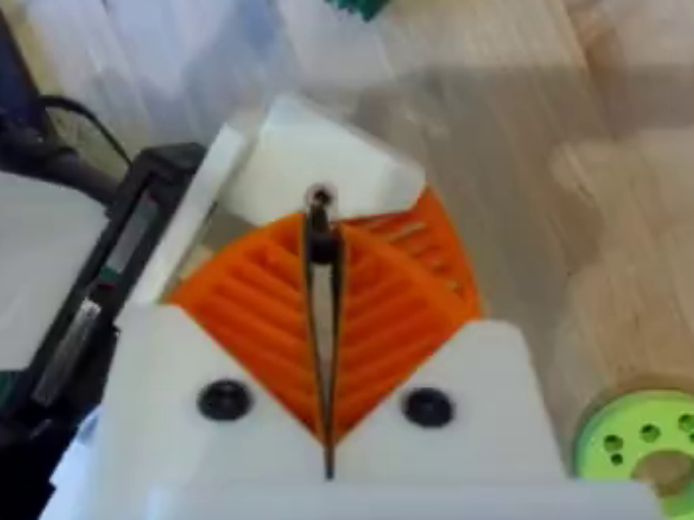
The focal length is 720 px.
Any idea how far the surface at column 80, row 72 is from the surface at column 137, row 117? 4.3 cm
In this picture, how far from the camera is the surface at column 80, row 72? 40.6 cm
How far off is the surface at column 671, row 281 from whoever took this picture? 38.9 cm
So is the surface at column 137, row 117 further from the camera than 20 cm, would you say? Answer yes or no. Yes
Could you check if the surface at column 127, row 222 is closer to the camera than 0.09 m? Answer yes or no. No
